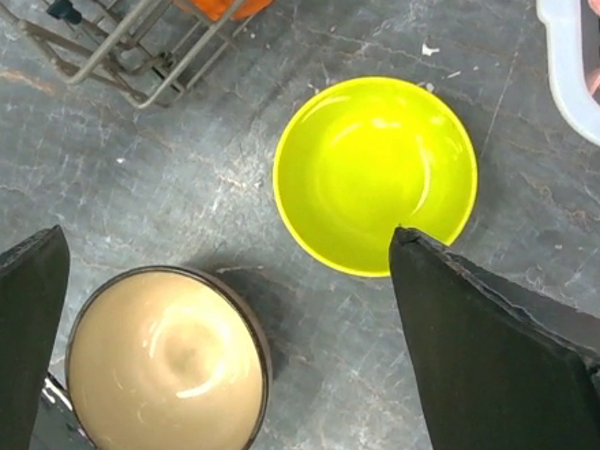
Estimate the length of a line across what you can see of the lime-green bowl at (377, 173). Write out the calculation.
Actual size ≈ 11.4 cm
Edge pixels: (282, 221), (464, 126)
Apparent size = √((464 - 282)² + (221 - 126)²) = 205 px
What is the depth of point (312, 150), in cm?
36.8
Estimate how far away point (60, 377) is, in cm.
44.0
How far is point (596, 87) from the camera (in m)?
0.284
